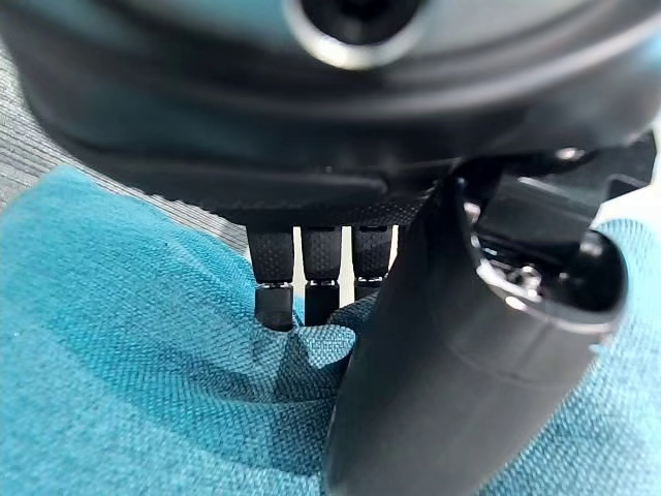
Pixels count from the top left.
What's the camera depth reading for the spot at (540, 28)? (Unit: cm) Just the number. 4.4
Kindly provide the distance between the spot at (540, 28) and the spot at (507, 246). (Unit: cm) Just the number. 3.8
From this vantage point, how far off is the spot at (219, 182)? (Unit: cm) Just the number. 6.6
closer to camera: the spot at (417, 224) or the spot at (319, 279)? spot at (417, 224)
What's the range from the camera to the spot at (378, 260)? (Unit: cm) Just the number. 13.2
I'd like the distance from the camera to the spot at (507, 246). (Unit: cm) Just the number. 6.7
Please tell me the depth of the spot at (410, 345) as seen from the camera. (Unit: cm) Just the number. 7.5
